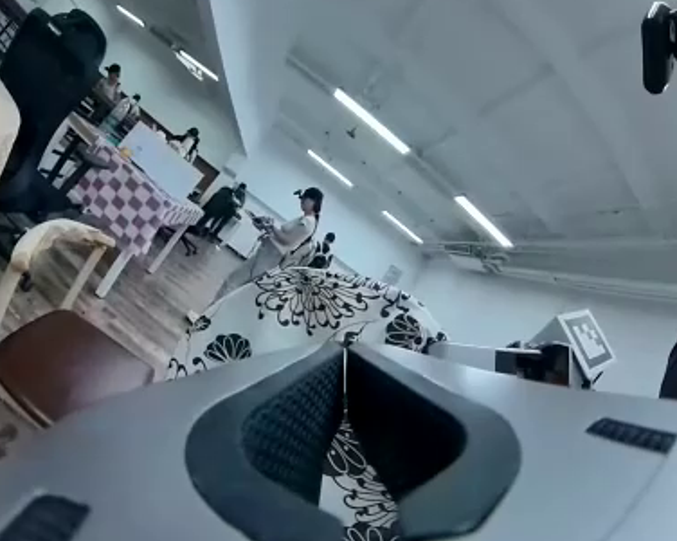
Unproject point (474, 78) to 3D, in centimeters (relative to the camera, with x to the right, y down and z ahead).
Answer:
(159.8, -214.0, 241.8)

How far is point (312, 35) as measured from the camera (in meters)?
2.981

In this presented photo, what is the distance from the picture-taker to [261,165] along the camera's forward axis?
5.500 metres

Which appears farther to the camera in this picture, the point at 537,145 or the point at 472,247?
the point at 472,247

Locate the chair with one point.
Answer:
(58, 366)

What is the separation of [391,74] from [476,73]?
1.185 meters

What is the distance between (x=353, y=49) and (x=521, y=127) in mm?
2460

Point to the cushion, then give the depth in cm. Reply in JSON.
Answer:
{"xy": [317, 300], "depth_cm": 27.3}

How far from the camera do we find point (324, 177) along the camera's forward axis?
19.523ft

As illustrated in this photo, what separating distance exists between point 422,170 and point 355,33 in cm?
267.5

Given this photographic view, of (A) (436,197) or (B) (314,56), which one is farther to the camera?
(A) (436,197)

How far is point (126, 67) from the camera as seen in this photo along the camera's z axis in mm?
3939

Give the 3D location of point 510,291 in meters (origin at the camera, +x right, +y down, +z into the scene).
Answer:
(3.108, 0.483, 4.551)

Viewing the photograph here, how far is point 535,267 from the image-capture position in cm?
409.1

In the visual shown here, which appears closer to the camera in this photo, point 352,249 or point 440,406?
point 440,406

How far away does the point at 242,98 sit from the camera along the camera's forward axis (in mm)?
3487

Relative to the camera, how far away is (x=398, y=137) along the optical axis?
10.296ft

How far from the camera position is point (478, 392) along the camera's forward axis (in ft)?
0.246

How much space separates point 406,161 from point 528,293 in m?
3.239
